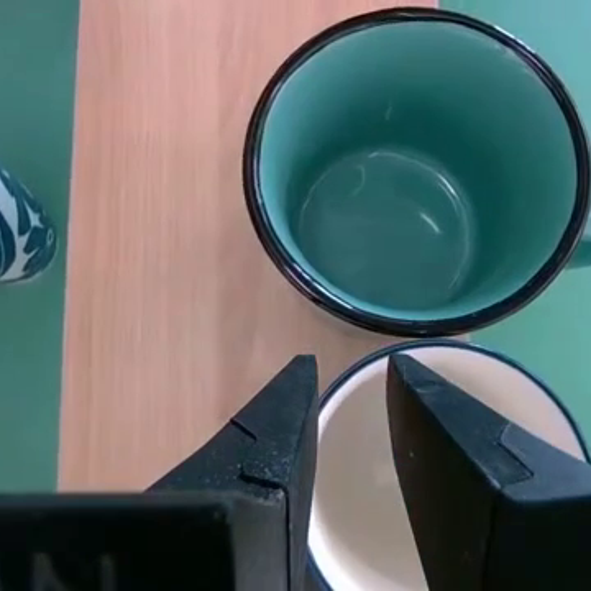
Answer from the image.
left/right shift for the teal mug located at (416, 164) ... 40 millimetres to the right
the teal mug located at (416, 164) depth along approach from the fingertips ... 167 millimetres
